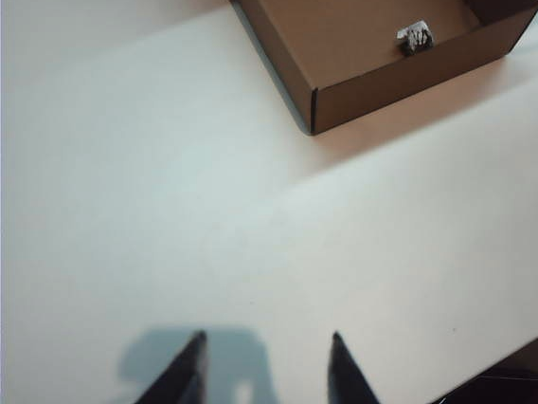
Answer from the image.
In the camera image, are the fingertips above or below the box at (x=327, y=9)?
The fingertips appear below the box at (x=327, y=9) in the camera image.
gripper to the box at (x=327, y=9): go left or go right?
Right, no doubt.
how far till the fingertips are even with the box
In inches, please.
Roughly 15.0in.
